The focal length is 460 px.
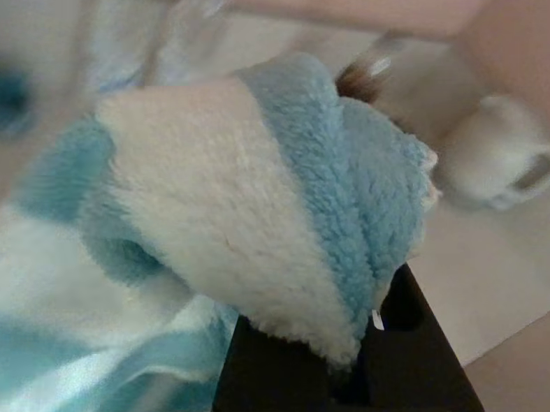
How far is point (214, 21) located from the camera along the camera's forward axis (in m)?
0.57

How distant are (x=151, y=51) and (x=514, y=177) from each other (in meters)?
0.63

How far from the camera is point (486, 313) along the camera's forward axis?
0.73m

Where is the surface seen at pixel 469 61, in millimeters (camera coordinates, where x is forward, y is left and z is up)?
(937, -403, 299)

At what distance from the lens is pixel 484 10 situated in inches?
35.72

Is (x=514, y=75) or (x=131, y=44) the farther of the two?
(x=514, y=75)

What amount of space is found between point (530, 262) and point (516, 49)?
0.41 metres

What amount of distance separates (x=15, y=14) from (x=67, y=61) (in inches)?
3.30

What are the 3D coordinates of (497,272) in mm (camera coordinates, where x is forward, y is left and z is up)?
(809, -401, -120)

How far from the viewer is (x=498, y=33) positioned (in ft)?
2.92

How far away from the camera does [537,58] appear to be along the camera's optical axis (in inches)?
33.11

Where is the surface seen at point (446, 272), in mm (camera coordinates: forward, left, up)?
(742, -283, -110)

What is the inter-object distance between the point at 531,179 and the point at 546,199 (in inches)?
1.88

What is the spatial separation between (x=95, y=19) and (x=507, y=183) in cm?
69.8

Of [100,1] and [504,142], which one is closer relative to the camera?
[100,1]

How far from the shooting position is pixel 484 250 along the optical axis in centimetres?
82.3

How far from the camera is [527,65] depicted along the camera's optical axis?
855 millimetres

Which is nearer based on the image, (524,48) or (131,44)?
(131,44)

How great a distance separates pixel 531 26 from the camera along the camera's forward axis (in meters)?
0.84

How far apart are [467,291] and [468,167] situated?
219mm

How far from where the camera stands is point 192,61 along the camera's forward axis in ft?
1.96
